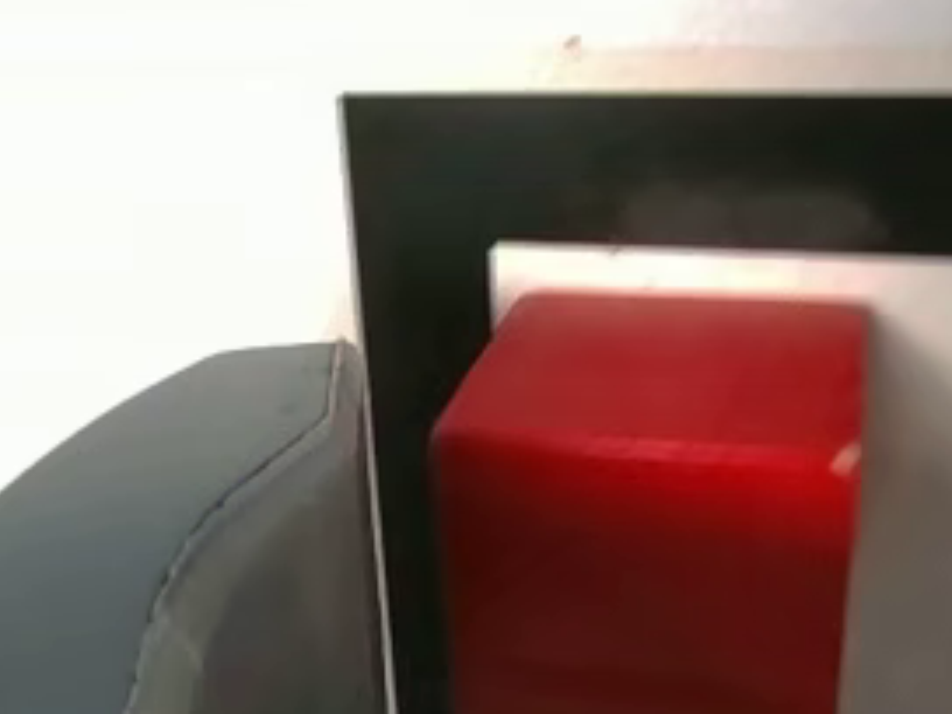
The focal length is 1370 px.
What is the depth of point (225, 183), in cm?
17.4
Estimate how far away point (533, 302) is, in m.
0.162
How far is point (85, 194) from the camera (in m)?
0.181
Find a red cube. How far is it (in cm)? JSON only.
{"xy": [649, 456], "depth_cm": 12.7}
